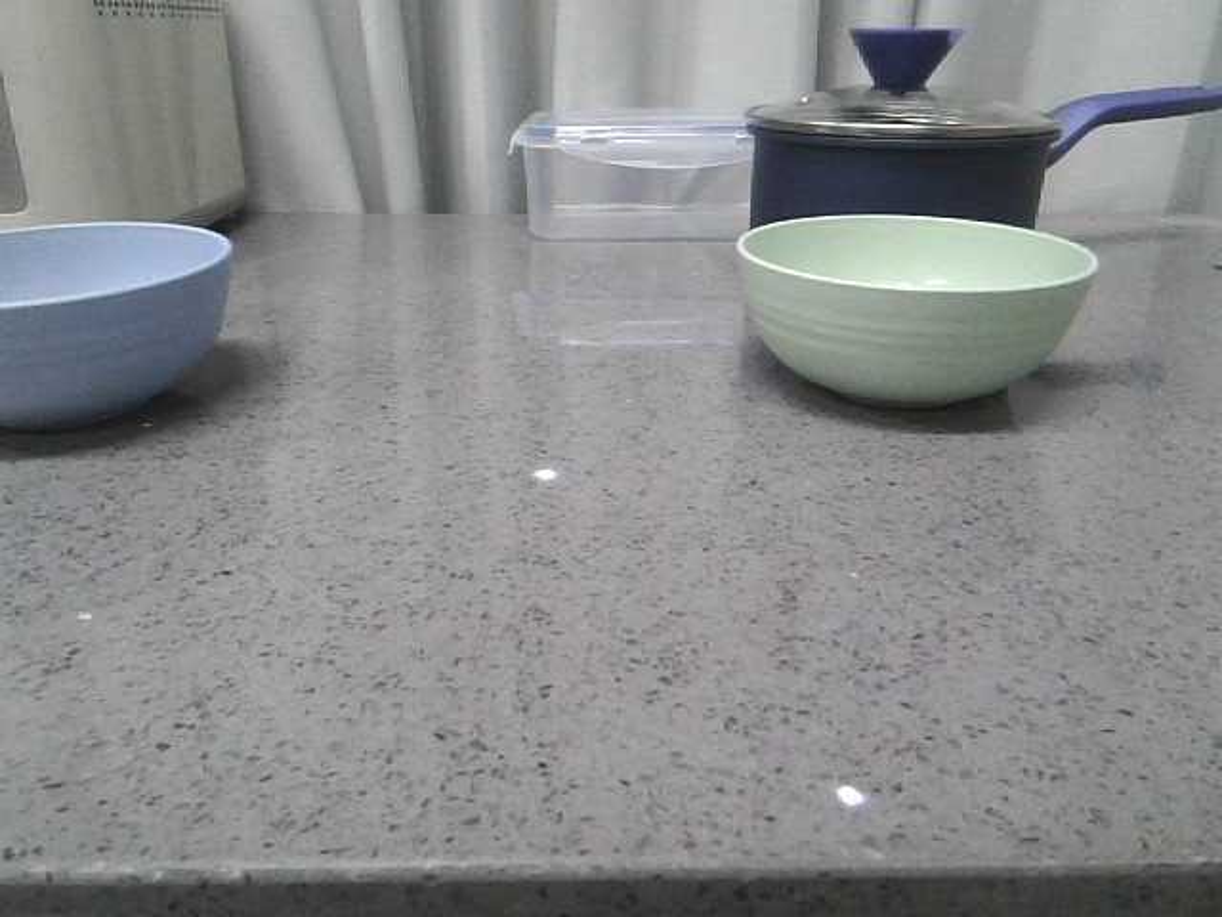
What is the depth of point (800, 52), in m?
0.710
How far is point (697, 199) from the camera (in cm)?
77.8
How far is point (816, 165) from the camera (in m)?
0.489
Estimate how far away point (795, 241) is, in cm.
42.0
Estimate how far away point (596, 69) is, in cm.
72.4
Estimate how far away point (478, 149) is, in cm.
75.5
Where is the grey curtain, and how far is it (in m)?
(327, 86), 0.721 m
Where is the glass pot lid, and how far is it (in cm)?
(900, 60), 50.4 cm
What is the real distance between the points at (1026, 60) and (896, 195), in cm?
40.6
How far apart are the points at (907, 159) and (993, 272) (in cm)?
9.0
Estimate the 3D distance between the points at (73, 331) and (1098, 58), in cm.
76.9
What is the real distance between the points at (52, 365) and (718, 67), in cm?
57.8
